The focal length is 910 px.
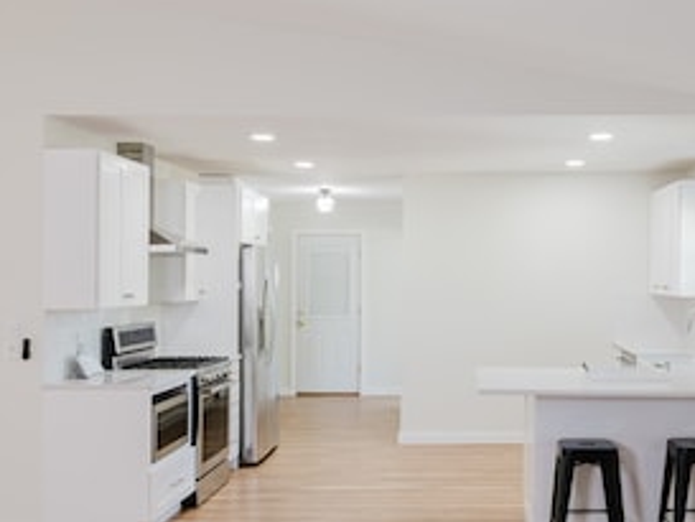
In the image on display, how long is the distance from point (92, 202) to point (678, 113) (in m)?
3.24

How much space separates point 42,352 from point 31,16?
182cm

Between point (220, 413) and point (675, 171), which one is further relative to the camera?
point (675, 171)

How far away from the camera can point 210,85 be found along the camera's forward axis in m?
5.19

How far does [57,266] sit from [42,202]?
0.36 meters

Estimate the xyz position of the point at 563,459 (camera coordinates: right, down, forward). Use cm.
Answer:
(114, 104, 462)

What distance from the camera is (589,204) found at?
7962 millimetres

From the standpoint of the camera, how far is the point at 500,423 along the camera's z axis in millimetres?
7964

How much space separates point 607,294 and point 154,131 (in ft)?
13.7

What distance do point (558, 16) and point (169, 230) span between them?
3395mm

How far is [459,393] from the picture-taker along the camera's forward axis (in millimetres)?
8056

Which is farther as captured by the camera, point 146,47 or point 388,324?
point 388,324

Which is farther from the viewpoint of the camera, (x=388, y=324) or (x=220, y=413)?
(x=388, y=324)

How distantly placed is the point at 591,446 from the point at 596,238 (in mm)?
3611

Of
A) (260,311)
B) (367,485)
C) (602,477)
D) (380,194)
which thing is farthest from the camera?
(380,194)

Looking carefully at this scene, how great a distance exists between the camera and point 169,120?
5519 millimetres

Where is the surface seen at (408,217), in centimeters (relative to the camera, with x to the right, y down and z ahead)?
(57, -38, 820)

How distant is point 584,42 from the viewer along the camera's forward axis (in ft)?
13.8

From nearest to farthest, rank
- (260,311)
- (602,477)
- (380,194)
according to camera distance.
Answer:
(602,477) < (260,311) < (380,194)

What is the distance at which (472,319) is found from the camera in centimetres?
809

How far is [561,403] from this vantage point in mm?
4931

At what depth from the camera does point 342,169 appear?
771 cm

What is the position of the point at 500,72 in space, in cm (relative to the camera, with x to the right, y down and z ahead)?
(84, -102, 500)
